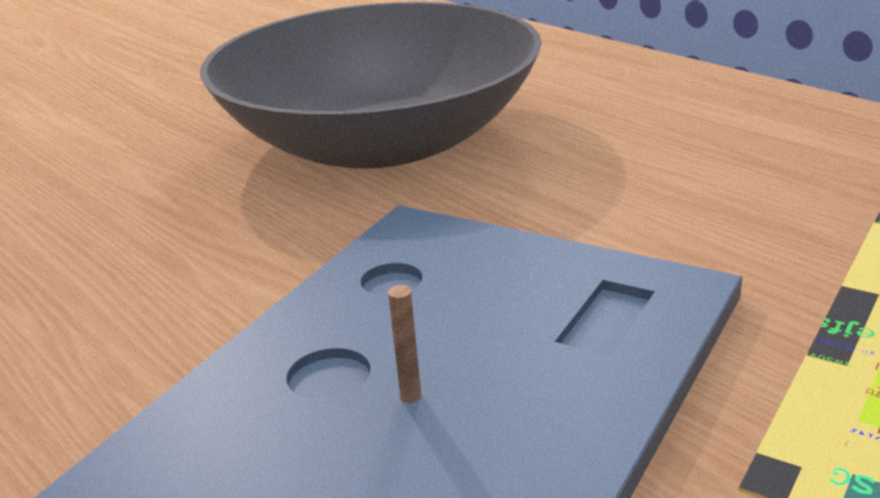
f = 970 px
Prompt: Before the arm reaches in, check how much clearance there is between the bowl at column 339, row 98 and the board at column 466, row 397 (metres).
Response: 0.027

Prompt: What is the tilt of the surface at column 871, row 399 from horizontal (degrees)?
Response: 0

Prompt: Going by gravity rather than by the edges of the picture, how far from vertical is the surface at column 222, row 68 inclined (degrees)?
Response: 25

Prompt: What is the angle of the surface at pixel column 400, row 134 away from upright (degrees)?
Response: 33

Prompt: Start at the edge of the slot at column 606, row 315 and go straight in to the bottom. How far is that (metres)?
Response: 0.004

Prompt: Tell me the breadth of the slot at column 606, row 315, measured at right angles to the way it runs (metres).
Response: 0.017

